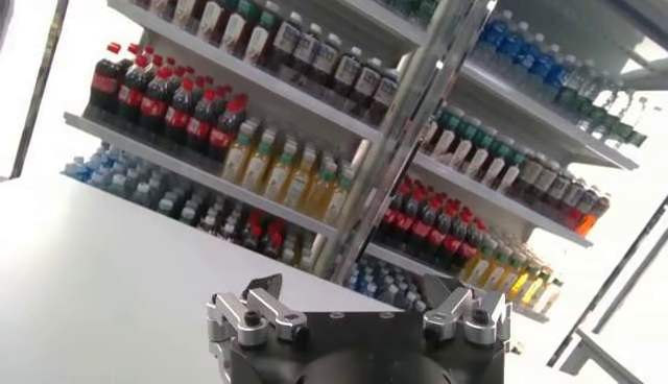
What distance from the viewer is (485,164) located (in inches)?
49.74

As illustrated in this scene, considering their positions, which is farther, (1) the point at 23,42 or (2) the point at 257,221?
(1) the point at 23,42

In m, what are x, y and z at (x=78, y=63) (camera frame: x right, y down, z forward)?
(-1.094, -0.577, 1.462)

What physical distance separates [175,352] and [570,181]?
145.2 centimetres

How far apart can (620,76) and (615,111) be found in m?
0.429

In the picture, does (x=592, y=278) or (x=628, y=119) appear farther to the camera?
(x=592, y=278)

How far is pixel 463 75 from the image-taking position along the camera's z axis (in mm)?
1222

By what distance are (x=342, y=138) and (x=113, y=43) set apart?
2.790 feet

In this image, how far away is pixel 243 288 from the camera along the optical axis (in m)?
0.501

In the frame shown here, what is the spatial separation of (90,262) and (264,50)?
858 millimetres

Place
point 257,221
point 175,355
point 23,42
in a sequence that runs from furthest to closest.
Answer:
1. point 23,42
2. point 257,221
3. point 175,355

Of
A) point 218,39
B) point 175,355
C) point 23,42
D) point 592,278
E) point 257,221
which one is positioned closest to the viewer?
point 175,355

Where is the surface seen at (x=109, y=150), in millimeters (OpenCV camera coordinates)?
(-818, -171, 1243)

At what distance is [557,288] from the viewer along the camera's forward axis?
138.7cm

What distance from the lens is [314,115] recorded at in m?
1.406

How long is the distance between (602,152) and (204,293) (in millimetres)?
1524

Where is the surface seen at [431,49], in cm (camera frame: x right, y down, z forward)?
(30.2, -45.9, 106.3)

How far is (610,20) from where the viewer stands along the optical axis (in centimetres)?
131.5

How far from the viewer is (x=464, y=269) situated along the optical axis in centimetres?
133.3

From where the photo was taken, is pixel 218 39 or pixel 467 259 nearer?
pixel 218 39

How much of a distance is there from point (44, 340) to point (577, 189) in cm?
157.5

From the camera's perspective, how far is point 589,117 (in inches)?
50.96

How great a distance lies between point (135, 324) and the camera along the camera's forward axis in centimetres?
35.8
